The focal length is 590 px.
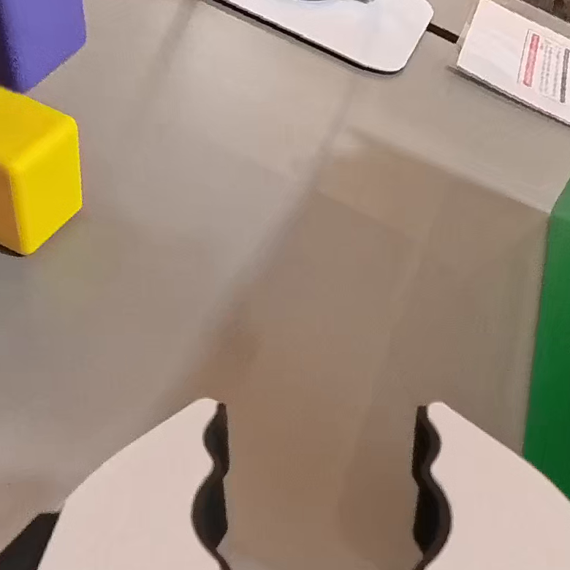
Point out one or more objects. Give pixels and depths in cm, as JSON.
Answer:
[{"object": "yellow cube", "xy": [3, 164], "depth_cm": 23.0}, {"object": "printed sheet", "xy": [541, 66], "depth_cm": 55.8}]

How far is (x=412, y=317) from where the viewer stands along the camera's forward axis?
0.939 ft

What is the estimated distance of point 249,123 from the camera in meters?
0.373

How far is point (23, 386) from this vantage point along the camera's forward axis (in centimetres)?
21.0

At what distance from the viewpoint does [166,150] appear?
1.096ft

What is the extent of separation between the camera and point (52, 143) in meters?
0.247

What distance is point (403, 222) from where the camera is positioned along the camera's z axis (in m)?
0.342

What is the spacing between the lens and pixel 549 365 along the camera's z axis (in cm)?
25.2
